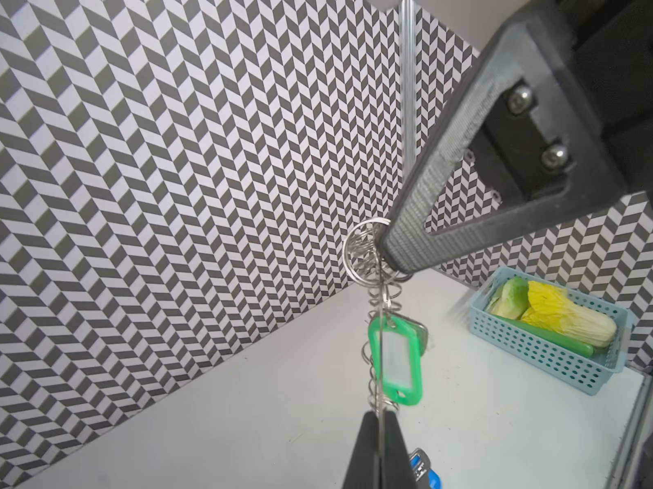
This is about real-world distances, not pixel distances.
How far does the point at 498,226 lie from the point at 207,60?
55.3 centimetres

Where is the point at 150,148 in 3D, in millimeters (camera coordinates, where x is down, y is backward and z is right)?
(-144, -510, -280)

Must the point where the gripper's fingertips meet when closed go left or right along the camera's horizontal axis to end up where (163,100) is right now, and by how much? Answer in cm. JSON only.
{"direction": "left", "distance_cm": 26.5}

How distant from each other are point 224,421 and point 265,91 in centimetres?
60.5

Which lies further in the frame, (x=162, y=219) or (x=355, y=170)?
(x=355, y=170)

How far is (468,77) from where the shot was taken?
85mm

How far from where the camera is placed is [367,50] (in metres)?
0.631

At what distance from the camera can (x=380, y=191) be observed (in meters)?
0.789

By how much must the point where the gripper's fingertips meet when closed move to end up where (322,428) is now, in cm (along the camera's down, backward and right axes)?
(27.0, -41.3, -2.0)

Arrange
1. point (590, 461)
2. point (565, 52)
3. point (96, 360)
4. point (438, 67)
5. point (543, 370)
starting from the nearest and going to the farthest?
point (565, 52)
point (590, 461)
point (543, 370)
point (96, 360)
point (438, 67)

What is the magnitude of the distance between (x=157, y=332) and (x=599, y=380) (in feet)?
2.830

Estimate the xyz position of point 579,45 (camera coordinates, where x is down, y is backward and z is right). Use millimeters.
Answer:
(-57, -76, 77)

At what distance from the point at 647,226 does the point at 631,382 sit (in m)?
0.292

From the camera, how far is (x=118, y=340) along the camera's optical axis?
58.7cm

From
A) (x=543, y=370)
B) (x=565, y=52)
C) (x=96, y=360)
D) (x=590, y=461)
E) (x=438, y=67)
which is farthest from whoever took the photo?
(x=438, y=67)

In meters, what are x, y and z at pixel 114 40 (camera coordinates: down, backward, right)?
(-0.262, -0.451, -0.286)

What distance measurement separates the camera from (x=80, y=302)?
1.764ft

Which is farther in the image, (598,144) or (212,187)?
(212,187)

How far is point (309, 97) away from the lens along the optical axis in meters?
0.601

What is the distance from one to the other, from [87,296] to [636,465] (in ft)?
3.103

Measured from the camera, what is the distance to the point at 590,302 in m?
0.518

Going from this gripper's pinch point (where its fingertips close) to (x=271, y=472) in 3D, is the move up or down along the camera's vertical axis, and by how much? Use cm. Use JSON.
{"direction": "down", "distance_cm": 30.7}

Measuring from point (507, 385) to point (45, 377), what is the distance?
0.851m

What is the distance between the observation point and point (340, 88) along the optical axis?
628 mm

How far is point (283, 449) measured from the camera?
48.8cm

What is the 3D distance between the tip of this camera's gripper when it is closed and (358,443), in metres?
0.020

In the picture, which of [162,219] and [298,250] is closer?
[162,219]
